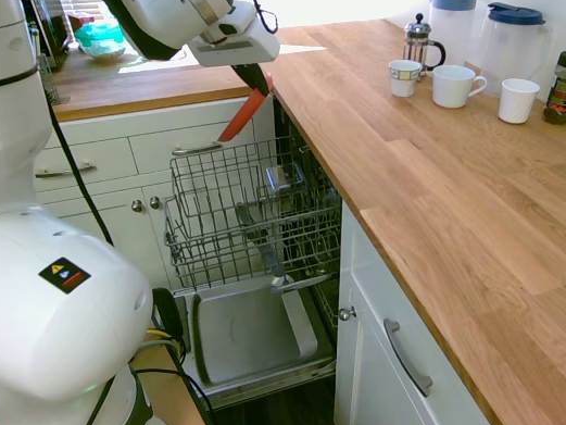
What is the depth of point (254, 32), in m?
0.737
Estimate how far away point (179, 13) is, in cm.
61.3
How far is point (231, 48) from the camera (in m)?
0.791
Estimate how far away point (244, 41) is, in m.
0.762
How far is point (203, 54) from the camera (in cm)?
84.2
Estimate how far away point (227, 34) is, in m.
0.734
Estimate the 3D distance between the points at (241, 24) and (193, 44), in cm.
15.4
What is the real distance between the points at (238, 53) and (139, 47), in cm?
21.5
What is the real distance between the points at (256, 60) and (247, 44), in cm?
3.7
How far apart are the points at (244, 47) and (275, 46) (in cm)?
5.6
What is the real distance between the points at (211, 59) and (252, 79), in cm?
9.1
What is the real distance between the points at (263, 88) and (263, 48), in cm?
14.4
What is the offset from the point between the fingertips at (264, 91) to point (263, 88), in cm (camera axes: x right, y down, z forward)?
0.0, -0.3, -1.9
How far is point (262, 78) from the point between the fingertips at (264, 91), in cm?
3.6
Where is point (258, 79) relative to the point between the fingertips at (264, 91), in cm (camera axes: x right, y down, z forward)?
-0.8, -1.7, -4.2
